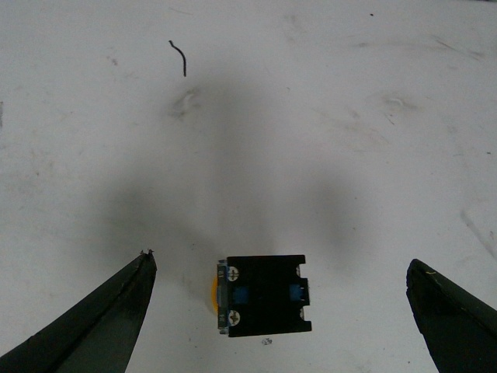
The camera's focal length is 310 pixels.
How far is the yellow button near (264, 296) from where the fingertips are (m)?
approx. 0.024 m
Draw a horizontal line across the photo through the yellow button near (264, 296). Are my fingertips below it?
no
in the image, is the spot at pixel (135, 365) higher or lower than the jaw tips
lower
